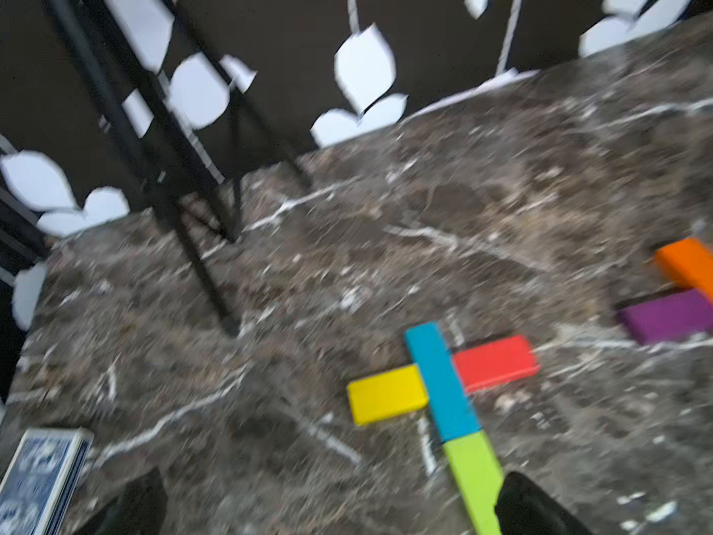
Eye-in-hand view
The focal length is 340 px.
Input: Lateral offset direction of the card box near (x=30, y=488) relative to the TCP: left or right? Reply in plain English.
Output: Aligning the TCP with the card box requires a shift to the left.
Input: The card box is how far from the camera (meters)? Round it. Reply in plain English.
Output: The card box appears at a camera distance of 0.30 m.
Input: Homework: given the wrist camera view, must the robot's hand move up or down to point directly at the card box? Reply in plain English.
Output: Judging by the wrist camera, the tool tip reaches alignment with the card box by moving down.
